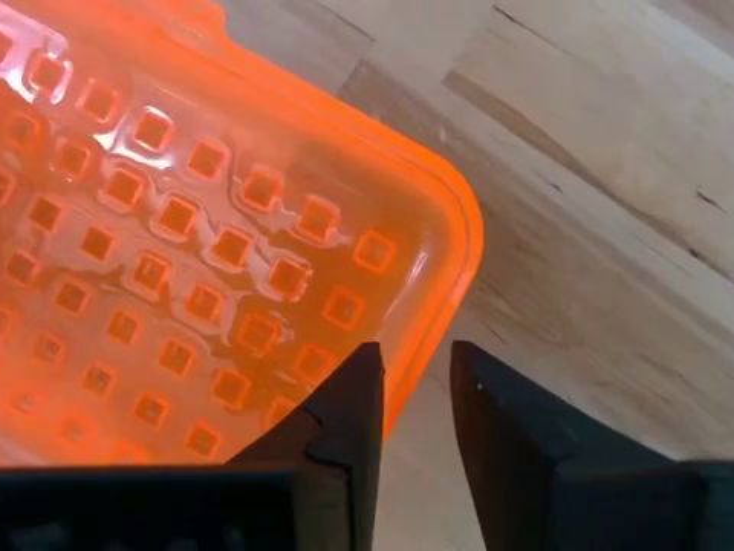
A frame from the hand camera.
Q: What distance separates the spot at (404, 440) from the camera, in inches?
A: It's roughly 5 inches from the lens.
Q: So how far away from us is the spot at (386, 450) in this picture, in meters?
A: Around 0.14 meters.
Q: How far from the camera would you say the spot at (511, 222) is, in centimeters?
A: Its depth is about 13 centimeters.
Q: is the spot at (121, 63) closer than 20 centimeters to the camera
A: yep
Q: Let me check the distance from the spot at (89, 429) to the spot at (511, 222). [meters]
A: That's roughly 0.13 meters.
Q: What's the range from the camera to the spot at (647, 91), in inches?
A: 5 inches or so.
